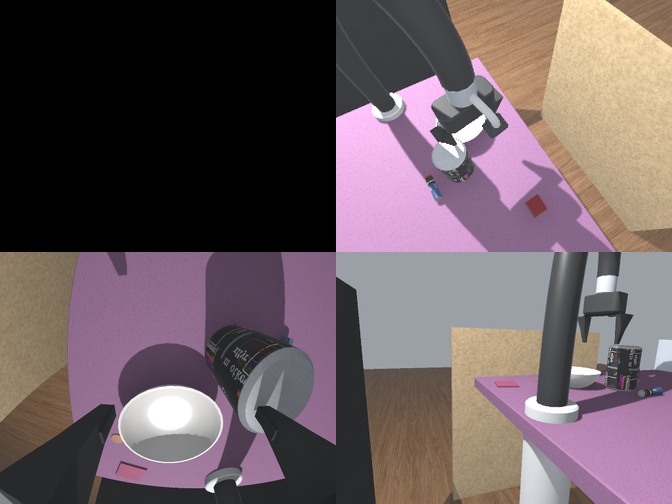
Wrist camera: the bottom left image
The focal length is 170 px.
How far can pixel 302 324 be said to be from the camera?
179 millimetres

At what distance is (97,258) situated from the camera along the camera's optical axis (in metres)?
0.144

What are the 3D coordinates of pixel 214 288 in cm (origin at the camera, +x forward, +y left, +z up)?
(16.4, -5.3, 10.2)

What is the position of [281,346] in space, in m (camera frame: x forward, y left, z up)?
(0.089, -0.075, 0.021)

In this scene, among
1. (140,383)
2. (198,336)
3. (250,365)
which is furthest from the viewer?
(140,383)

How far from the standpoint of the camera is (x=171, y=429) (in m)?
0.243

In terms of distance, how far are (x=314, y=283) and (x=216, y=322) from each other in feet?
0.609

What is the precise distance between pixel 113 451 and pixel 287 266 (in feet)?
1.333

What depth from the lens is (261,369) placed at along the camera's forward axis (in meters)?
0.090

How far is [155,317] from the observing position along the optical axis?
178 mm

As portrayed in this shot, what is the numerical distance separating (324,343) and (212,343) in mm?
223

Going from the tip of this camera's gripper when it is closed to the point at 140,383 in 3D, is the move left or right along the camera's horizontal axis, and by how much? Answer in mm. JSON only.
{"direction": "left", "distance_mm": 49}

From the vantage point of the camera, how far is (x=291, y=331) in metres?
0.184

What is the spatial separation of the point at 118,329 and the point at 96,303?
0.138 feet

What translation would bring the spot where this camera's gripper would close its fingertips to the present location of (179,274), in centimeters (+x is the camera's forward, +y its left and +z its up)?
(6.0, 0.1, 13.5)

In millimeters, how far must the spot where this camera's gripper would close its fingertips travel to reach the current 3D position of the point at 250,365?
49

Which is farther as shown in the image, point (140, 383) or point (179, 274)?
point (140, 383)

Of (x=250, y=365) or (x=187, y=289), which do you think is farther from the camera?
(x=187, y=289)

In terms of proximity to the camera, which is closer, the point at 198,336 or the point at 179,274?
the point at 179,274

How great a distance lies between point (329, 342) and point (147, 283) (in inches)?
12.35

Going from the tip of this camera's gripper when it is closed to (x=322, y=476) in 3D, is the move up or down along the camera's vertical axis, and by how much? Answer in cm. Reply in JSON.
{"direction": "down", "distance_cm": 1.8}

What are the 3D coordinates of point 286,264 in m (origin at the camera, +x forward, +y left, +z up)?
(0.143, -0.160, 0.153)

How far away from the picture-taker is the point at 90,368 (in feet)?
0.663

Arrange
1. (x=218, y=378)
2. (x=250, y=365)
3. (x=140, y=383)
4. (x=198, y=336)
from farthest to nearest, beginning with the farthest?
(x=140, y=383), (x=198, y=336), (x=218, y=378), (x=250, y=365)

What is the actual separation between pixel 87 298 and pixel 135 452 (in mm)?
211

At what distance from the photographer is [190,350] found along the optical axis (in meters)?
0.196

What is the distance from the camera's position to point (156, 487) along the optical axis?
57.9 centimetres
